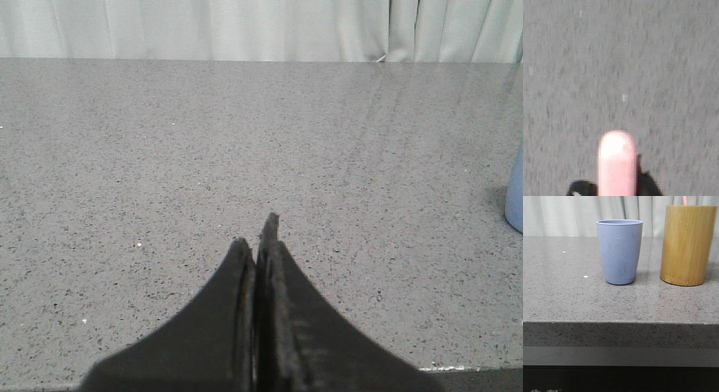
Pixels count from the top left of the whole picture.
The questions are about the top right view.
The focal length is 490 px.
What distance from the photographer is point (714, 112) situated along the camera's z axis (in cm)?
41.3

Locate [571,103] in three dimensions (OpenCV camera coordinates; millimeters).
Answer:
(-43, 5, 427)

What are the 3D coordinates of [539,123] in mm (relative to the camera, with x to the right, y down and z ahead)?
(-70, 21, 413)

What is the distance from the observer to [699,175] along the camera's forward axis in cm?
37.0

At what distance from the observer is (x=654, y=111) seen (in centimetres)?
41.7

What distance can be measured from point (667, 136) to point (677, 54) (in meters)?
0.102

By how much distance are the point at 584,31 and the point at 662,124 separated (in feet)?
0.480

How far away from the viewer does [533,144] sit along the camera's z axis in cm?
39.6

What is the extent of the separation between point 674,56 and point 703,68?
31mm

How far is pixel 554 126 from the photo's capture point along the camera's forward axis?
0.410 meters

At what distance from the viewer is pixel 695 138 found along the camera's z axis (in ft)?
1.295

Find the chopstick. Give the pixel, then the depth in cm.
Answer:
(617,184), 9.5 cm

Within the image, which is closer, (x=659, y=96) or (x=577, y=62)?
(x=659, y=96)

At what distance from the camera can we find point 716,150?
0.386m

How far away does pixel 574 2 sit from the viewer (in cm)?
53.2

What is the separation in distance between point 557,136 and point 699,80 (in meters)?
0.138
